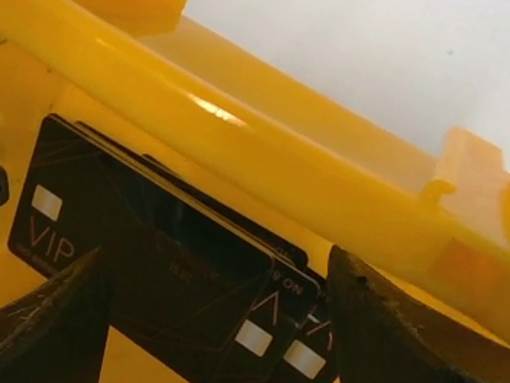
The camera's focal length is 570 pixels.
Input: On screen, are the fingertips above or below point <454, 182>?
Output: below
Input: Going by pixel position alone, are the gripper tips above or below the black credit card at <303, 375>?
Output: above
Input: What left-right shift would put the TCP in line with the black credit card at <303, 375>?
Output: 2.3 centimetres to the right
